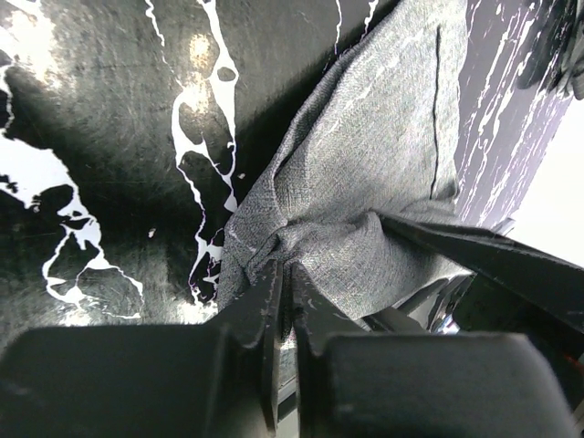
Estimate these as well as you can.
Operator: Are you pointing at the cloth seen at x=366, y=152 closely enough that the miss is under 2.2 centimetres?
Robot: No
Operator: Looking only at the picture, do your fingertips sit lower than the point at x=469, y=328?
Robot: No
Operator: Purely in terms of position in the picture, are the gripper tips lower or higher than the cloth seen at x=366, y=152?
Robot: Lower
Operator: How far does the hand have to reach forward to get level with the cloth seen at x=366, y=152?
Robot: 69 millimetres
